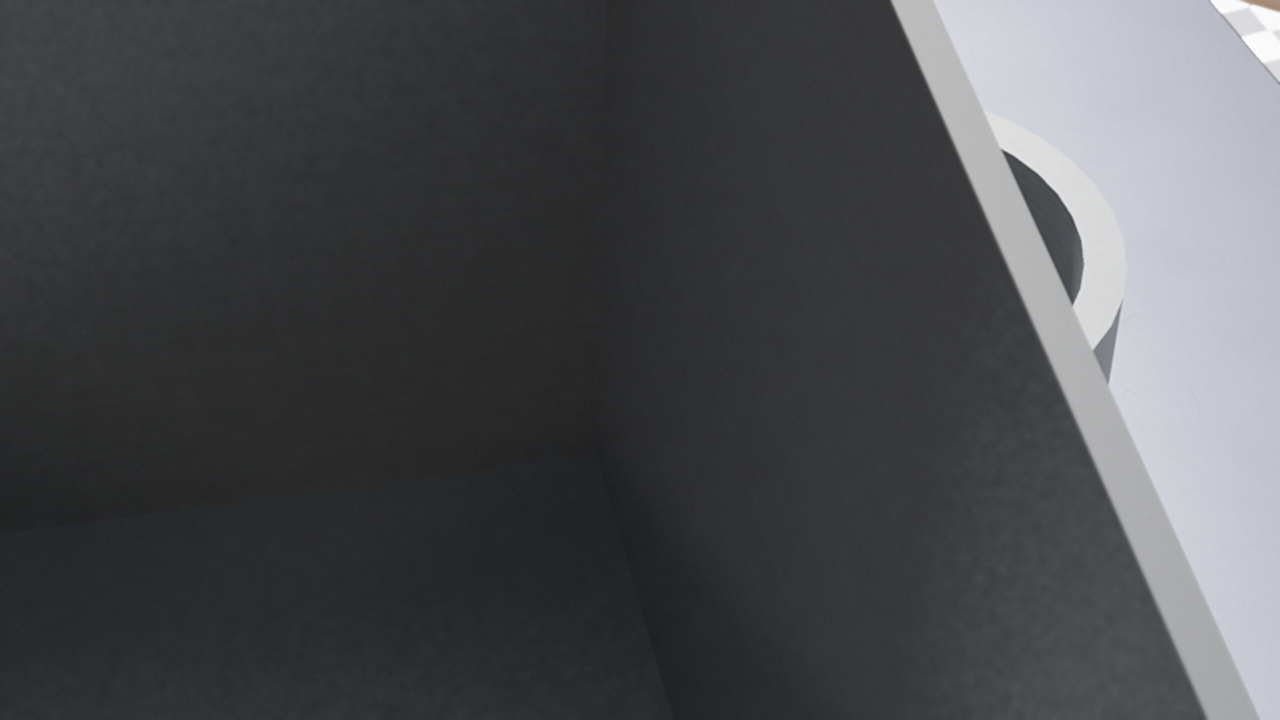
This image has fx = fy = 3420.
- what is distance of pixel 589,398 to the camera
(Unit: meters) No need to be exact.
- about 0.63 m
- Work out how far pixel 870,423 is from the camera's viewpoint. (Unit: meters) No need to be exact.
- about 0.42 m
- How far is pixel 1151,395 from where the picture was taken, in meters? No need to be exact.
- about 0.66 m
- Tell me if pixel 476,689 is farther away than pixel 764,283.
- yes
